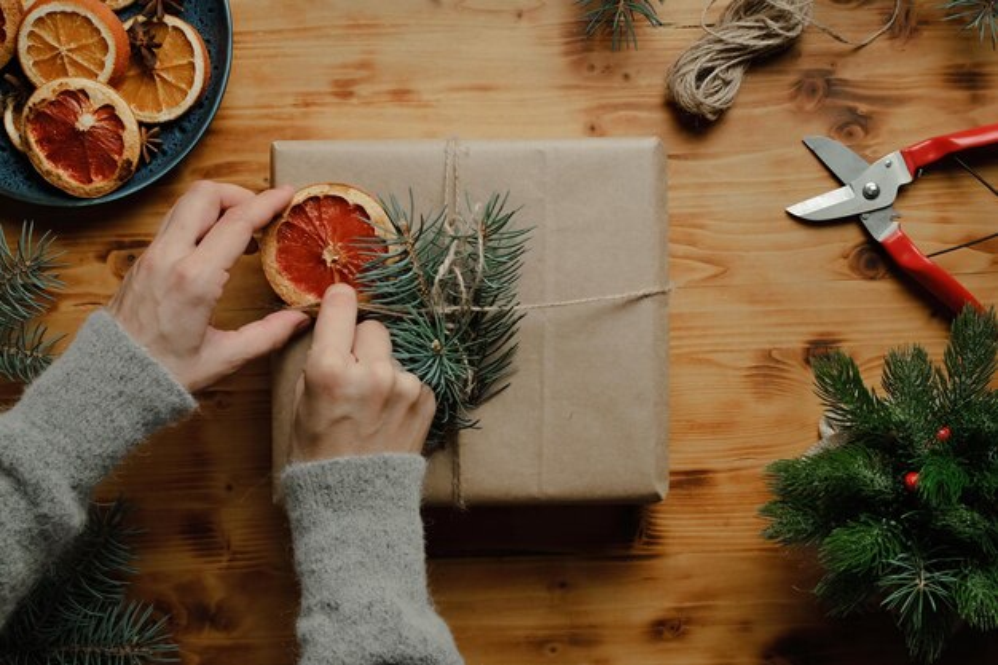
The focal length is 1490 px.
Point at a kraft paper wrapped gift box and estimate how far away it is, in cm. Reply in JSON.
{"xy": [561, 350], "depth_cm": 84.0}
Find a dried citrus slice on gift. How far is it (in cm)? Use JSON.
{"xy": [321, 241], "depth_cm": 80.9}
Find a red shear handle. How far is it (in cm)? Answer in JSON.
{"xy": [928, 273], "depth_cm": 89.0}
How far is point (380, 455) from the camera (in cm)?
78.6
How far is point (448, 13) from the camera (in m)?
0.909
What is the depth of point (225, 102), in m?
0.912
